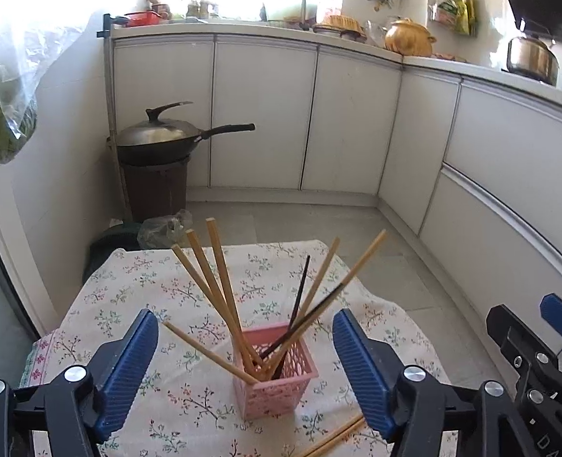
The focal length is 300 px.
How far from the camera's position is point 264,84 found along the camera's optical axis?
1082 millimetres

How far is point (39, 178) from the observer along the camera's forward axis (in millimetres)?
522

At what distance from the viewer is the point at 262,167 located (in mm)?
1275

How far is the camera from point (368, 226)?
52.82 inches

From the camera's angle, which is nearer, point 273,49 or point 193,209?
point 273,49

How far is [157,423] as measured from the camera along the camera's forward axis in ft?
0.913

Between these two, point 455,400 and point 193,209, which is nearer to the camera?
point 455,400

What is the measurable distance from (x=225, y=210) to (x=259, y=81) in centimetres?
57.2

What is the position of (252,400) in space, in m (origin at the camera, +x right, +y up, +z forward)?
(-0.026, -0.181, 0.277)

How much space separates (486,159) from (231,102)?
0.941 m

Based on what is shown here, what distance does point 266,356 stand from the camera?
31.8 centimetres

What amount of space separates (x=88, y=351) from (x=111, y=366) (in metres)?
0.373

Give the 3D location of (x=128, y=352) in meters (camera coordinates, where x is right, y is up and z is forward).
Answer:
(-0.049, -0.040, 0.082)

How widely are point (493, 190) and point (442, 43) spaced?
3.628 ft

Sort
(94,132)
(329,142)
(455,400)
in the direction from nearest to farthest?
(455,400) → (94,132) → (329,142)

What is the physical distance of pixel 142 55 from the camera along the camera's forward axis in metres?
0.914

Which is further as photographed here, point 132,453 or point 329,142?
point 329,142

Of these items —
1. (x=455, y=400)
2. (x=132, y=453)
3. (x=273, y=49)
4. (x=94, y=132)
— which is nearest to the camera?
(x=455, y=400)

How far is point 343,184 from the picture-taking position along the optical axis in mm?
1393

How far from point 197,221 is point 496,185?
3.622ft

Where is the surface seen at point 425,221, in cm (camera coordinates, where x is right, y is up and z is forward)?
(57.3, 3.2, 108.7)

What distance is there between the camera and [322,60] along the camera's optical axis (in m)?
1.070

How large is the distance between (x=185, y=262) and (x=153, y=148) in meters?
0.688
